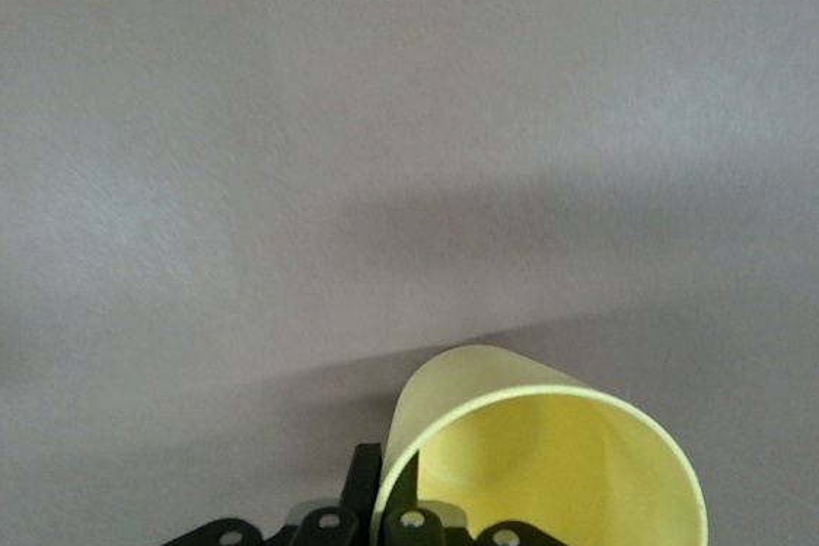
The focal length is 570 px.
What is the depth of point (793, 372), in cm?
22.4
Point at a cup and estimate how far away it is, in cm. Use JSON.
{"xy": [513, 440], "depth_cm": 20.5}
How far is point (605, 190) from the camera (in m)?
0.209
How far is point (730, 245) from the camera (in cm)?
21.6
